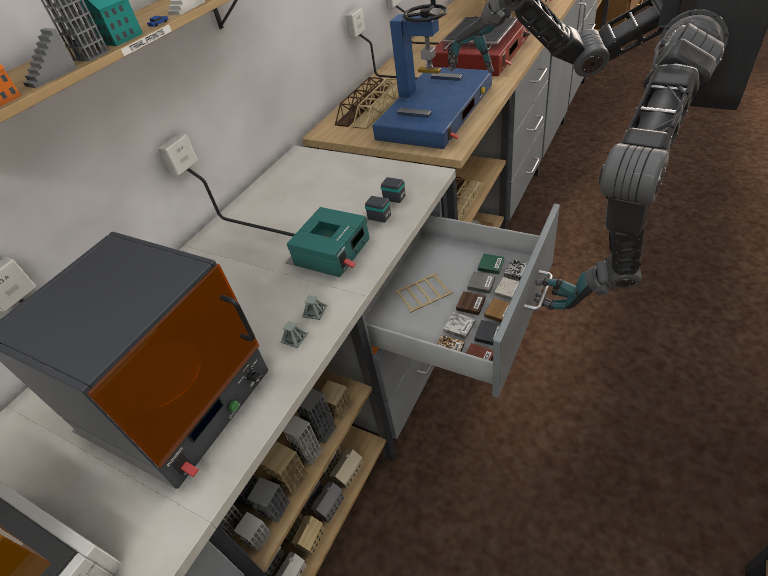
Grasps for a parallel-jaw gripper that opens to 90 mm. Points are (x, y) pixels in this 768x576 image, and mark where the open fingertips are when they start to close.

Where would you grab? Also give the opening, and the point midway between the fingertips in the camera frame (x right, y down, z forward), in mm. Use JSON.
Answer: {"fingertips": [[298, 317], [325, 298]], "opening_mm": 82, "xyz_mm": [-177, 48, 1248]}

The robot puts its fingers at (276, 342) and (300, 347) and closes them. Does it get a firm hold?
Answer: No

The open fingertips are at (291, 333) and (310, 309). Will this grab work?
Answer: No

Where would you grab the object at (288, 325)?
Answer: [[283, 346], [301, 323]]

